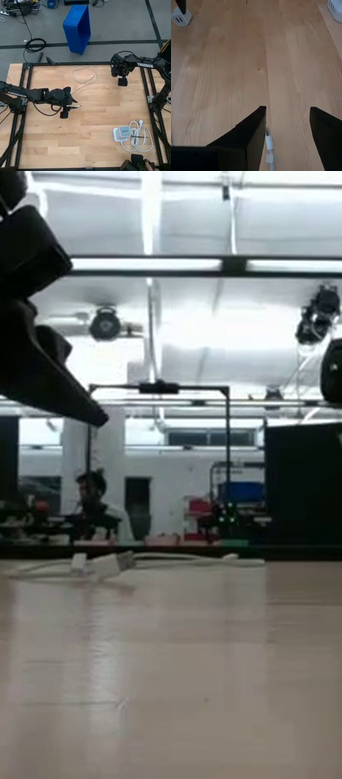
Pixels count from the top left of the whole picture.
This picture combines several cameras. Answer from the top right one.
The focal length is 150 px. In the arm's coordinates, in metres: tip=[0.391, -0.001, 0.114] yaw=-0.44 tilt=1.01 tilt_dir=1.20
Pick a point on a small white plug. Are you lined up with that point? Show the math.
Small white plug: at (270, 143)
Spot straight below the gripper: (290, 153)
Error right in the picture ≈ -0.025 m
Error up in the picture ≈ 0.014 m
Picture right, in the arm's axes = (cos(yaw), sin(yaw)) = (cos(-0.44), sin(-0.44)) = (0.905, -0.426)
Picture up, in the arm's axes = (-sin(yaw), cos(yaw)) = (0.426, 0.905)
Move = error right · picture right + error up · picture up = -0.025 · (0.905, -0.426) + 0.014 · (0.426, 0.905) = (-0.017, 0.023) m
New position = tip + move = (0.391, -0.001) + (-0.017, 0.023) = (0.374, 0.022) m
Length of the move = √((-0.017)² + 0.023²) = 0.029 m
Lined up (within 0.02 m)? 0.029 ≥ 0.02, so no
